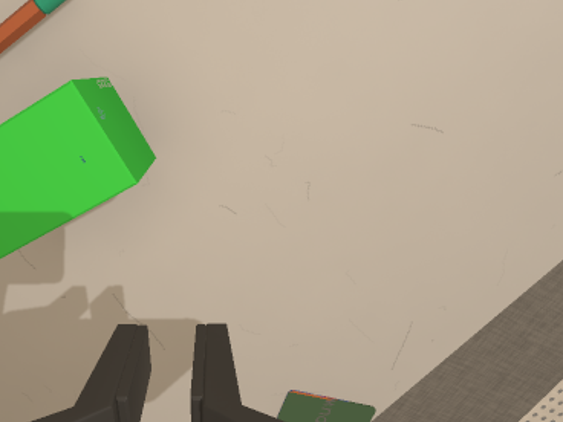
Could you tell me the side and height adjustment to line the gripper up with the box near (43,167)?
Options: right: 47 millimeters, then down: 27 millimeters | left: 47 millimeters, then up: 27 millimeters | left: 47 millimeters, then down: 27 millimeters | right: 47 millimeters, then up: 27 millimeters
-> left: 47 millimeters, then up: 27 millimeters
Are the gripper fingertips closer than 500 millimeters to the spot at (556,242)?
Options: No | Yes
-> Yes
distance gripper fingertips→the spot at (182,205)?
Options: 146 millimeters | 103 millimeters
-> 103 millimeters
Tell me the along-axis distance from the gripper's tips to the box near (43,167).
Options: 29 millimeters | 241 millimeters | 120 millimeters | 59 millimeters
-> 59 millimeters
